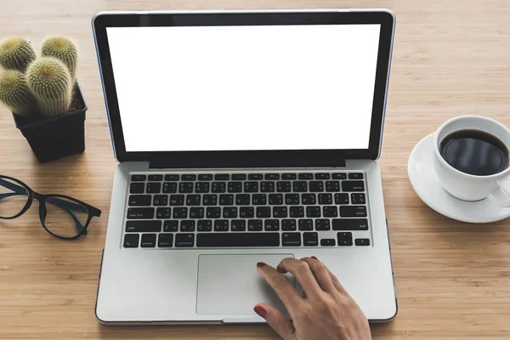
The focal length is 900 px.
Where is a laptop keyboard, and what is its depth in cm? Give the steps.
Position in the image: (246, 211)
Opposite edges: (127, 211), (367, 209)
Apparent size = √((367 - 127)² + (211 - 209)²) = 240 px
True size ≈ 26.4 cm
Depth = focal length · true size / apparent size = 900 · 26.4 / 240 = 99.0 cm
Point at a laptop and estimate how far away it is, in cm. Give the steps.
Position in the image: (240, 160)
Opposite edges: (172, 323), (304, 12)
Apparent size = √((304 - 172)² + (323 - 12)²) = 338 px
True size ≈ 36.7 cm
Depth = focal length · true size / apparent size = 900 · 36.7 / 338 = 97.7 cm
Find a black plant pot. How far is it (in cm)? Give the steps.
Position in the image: (56, 132)
Opposite edges: (29, 144), (84, 118)
Apparent size = √((84 - 29)² + (144 - 118)²) = 61 px
True size ≈ 7.0 cm
Depth = focal length · true size / apparent size = 900 · 7.0 / 61 = 103.3 cm
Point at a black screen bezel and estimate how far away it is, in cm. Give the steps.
Position in the image: (246, 20)
Opposite edges: (103, 79), (383, 94)
Apparent size = √((383 - 103)² + (94 - 79)²) = 280 px
True size ≈ 30.2 cm
Depth = focal length · true size / apparent size = 900 · 30.2 / 280 = 97.1 cm
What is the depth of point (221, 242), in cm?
98.0
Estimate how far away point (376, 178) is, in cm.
102.2
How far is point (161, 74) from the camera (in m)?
0.975
